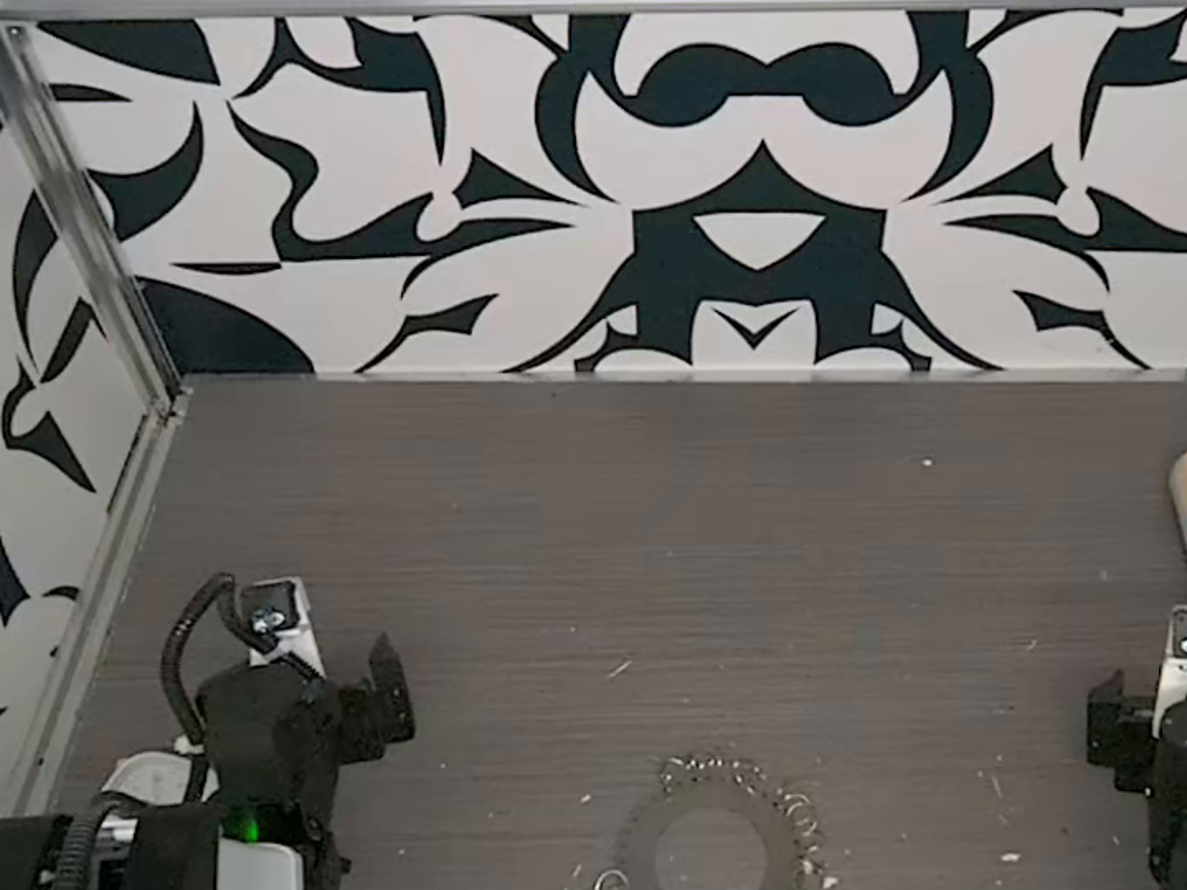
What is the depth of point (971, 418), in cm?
125.9
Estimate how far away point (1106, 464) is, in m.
1.164
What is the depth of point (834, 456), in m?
1.223
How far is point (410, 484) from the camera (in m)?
1.187
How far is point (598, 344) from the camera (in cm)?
124.3
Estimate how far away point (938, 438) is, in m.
1.258
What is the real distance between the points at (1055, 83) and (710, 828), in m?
0.664
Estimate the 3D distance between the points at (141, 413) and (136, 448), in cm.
4.2
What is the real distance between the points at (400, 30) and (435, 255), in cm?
22.8
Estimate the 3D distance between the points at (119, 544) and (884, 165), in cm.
78.1
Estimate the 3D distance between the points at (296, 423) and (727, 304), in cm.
43.6
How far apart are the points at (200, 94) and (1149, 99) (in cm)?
78.5
